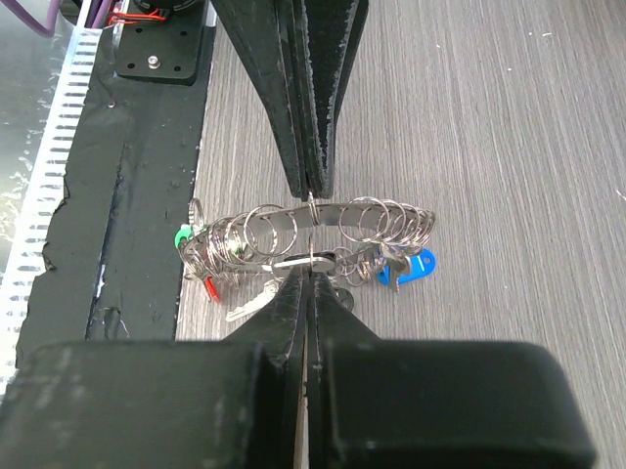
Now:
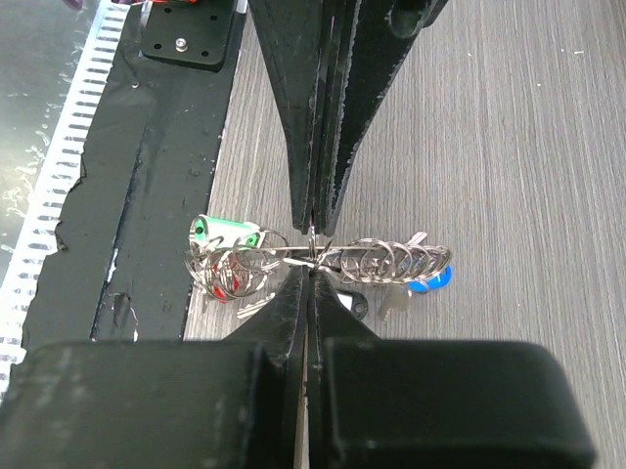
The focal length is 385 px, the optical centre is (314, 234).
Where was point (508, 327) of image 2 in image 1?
[496, 310]
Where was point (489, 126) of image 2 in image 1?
[463, 114]
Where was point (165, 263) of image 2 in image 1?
[152, 274]
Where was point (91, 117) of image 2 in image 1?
[71, 140]
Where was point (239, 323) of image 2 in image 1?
[230, 327]
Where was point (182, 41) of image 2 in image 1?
[154, 58]
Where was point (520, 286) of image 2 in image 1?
[506, 268]
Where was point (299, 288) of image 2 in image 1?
on the gripper
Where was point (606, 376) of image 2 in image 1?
[600, 350]
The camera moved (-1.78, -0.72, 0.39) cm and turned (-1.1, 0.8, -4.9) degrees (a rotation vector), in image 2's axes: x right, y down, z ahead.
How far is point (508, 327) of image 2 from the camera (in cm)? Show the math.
Match in image 1: (496, 310)
Lens distortion: small
Corrected for the turn = (496, 310) rotated by (1.1, -0.8, 4.9) degrees = (482, 317)
Disparity in x = 482 - 508 = -26 px
Pixels from centre = 482 - 314 = 168 px
Depth = (focal length × move right - pixels from centre × move ahead) / disparity = (385 × (-1.78) - 168 × 0.39) / (-26) = (-685.3 - 65.52) / (-26) = -750.82 / (-26) = 28.9 cm
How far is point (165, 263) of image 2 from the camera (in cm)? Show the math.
Match in image 1: (152, 274)
Lens distortion: small
Corrected for the turn = (152, 274) rotated by (1.1, -0.8, 4.9) degrees = (143, 253)
Disparity in x = 143 - 165 = -22 px
Pixels from centre = 143 - 314 = -171 px
Depth = (focal length × move right - pixels from centre × move ahead) / disparity = (385 × (-1.78) - (-171) × 0.39) / (-22) = (-685.3 - (-66.69)) / (-22) = -618.61 / (-22) = 28.1 cm
